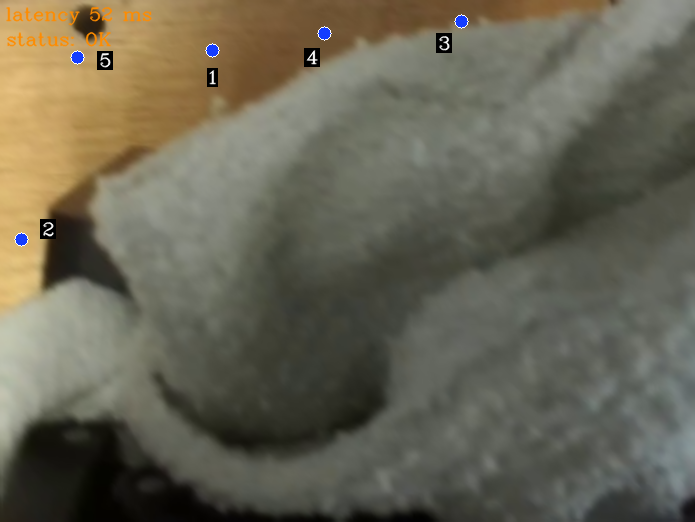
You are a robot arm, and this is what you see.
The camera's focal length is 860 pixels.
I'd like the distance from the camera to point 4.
0.256 m.

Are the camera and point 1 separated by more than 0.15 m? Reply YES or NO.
YES.

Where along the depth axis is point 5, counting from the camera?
0.248 m.

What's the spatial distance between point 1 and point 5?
0.040 m.

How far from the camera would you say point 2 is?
0.256 m.

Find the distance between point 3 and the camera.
0.260 m.

